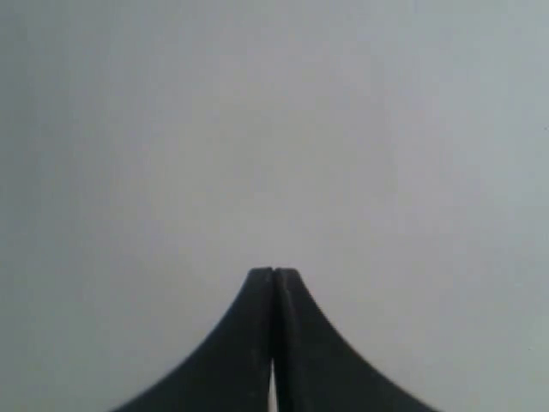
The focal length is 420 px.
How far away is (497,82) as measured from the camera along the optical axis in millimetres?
389

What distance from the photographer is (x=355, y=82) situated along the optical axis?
384 mm

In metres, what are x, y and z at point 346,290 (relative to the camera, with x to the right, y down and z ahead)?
(0.066, 0.093, 0.380)

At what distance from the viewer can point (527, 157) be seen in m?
0.388

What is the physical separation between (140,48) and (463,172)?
0.311m

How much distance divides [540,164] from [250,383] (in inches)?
16.12

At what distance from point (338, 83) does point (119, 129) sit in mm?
200

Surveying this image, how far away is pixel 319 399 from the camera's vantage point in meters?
0.060

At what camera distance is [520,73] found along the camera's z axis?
1.280 ft

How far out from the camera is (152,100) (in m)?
0.378

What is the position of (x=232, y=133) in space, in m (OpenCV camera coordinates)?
(-0.036, -0.048, 0.378)

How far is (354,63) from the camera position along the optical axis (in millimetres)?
384

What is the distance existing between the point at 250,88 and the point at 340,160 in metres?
0.103

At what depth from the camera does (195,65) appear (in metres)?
0.379

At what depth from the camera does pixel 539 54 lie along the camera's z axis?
39.2cm

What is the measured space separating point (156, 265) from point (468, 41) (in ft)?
1.139

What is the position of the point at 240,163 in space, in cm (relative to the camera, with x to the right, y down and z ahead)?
(-2.9, -2.1, 37.8)

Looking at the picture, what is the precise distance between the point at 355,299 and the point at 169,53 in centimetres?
27.6
